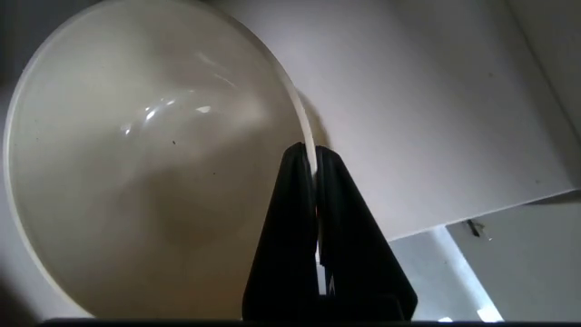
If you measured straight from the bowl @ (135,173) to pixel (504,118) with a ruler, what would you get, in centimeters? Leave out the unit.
22

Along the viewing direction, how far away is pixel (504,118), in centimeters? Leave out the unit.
17

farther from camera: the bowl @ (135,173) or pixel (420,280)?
pixel (420,280)

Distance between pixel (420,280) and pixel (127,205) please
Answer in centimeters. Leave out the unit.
53

